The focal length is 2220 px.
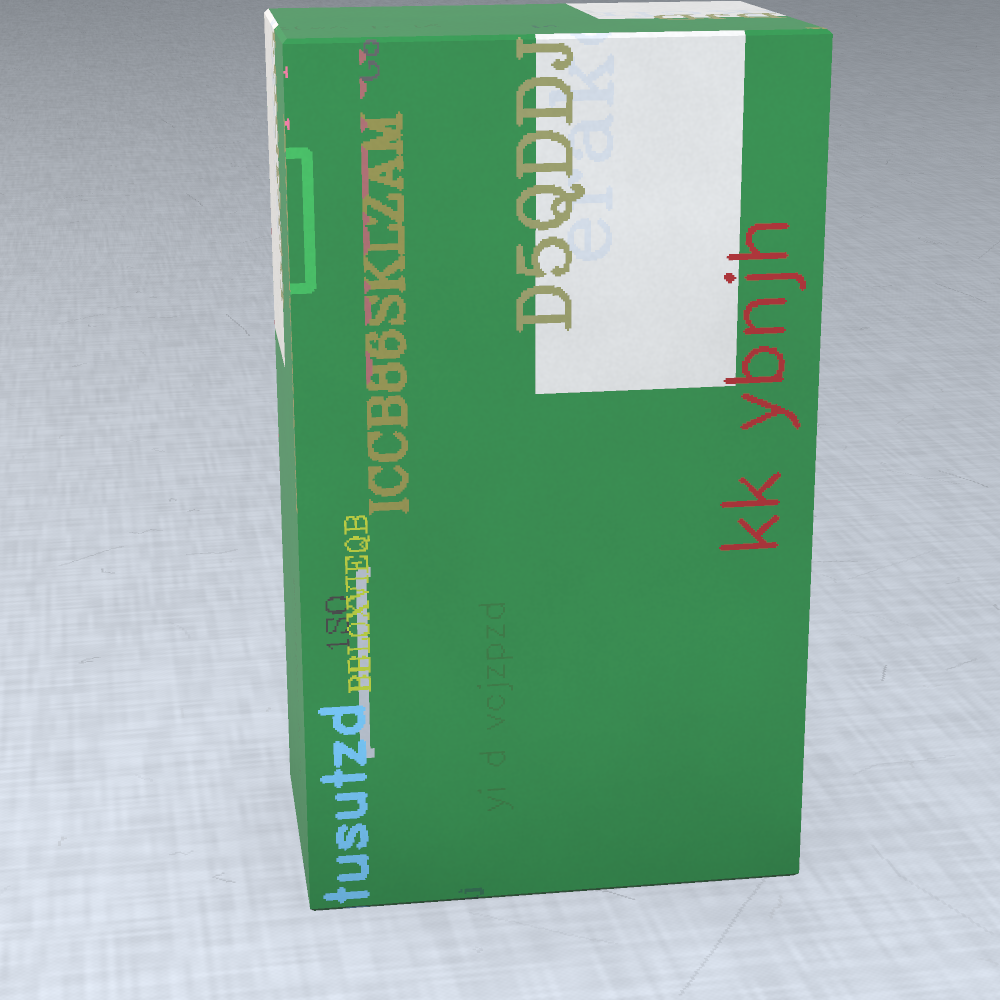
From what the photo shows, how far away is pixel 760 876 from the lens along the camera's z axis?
16.42 inches

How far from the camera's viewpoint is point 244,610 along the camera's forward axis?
55.9 cm

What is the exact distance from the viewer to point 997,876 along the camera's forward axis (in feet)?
1.37

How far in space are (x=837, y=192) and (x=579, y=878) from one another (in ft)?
2.64

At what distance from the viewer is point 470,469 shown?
1.262 feet

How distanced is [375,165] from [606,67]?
0.04 m

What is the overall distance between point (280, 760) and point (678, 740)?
0.10 m

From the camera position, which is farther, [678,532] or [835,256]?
[835,256]

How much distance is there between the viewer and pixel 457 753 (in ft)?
1.31

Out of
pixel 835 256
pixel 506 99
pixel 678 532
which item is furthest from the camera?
pixel 835 256

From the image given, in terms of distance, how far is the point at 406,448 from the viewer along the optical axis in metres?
0.38

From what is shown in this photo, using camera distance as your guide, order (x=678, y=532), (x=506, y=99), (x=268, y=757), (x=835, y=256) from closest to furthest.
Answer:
(x=506, y=99)
(x=678, y=532)
(x=268, y=757)
(x=835, y=256)

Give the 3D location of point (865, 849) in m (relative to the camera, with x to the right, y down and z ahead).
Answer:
(0.071, 0.068, 0.429)

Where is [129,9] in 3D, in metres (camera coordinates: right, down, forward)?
(-0.378, -0.500, 2.263)

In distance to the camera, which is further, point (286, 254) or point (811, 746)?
point (811, 746)

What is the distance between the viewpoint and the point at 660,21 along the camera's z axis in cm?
38.6

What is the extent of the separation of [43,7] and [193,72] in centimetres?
64.7

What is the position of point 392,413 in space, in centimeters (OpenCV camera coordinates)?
(-1.8, -1.5, 38.0)

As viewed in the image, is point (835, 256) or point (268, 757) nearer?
point (268, 757)

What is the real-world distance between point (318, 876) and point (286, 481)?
0.07 meters

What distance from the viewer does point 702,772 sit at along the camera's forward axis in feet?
1.34

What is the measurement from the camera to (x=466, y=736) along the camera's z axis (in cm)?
39.9

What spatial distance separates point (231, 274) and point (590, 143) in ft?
2.00
